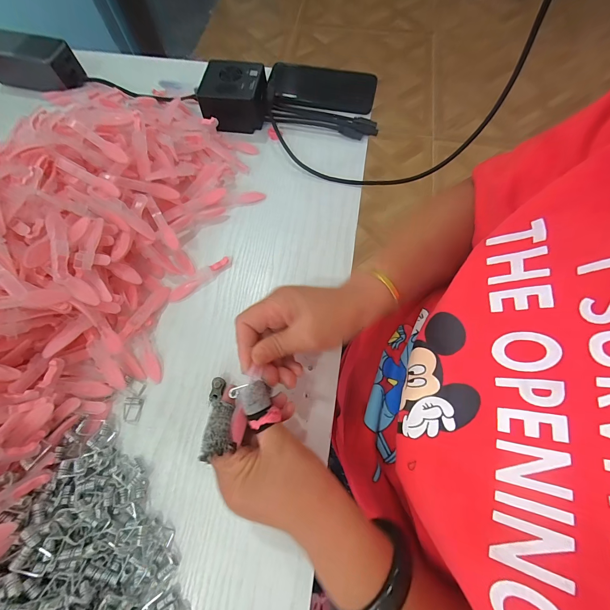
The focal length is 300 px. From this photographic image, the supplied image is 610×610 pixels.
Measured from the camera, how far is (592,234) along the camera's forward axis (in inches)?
6.66

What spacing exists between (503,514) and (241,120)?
483 mm

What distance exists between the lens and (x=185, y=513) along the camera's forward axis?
255 millimetres

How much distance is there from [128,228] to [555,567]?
40.0 cm

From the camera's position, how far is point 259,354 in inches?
9.36

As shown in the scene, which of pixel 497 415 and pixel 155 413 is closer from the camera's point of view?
pixel 497 415

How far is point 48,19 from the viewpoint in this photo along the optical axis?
1147 mm

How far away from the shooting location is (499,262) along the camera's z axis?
212 mm

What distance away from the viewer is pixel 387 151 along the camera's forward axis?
1504mm

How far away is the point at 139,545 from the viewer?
237 millimetres

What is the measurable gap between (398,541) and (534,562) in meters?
0.100

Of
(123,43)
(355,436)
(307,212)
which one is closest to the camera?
(355,436)

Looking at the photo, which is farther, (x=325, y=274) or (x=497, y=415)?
(x=325, y=274)

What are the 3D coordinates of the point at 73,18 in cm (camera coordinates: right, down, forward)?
(-90.8, -112.3, 115.6)

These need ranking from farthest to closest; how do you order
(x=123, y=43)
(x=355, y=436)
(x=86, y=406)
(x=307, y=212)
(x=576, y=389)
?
(x=123, y=43), (x=307, y=212), (x=355, y=436), (x=86, y=406), (x=576, y=389)

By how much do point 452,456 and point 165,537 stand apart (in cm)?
24.0

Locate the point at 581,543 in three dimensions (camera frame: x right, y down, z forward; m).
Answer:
(0.134, 0.116, 0.143)

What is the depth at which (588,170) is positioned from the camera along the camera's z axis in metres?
0.170

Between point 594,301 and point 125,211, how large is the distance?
1.248 ft

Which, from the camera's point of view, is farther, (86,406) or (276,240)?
(276,240)

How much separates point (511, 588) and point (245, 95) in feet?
1.613

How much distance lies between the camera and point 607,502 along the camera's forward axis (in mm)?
145

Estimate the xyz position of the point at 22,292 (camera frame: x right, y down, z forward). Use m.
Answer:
(-0.237, -0.010, 0.247)
